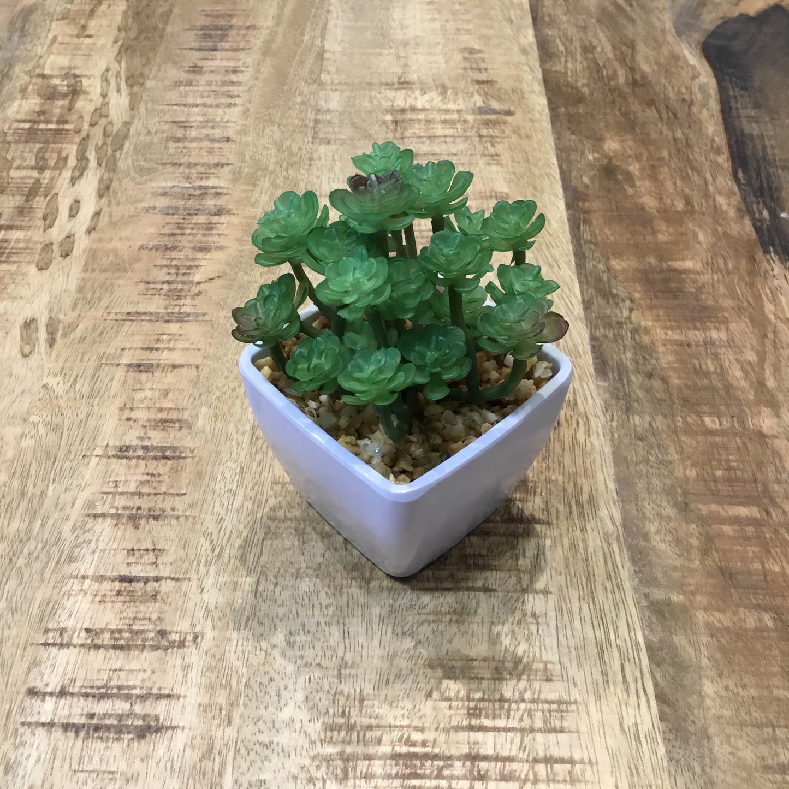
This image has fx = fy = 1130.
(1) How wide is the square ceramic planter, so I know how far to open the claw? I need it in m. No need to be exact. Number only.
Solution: 0.07
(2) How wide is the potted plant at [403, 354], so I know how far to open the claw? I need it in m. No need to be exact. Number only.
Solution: 0.10
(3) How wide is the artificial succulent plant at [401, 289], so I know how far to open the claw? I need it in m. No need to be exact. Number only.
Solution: 0.09
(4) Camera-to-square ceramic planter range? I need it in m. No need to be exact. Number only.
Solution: 0.33
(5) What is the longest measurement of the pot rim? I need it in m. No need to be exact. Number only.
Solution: 0.10
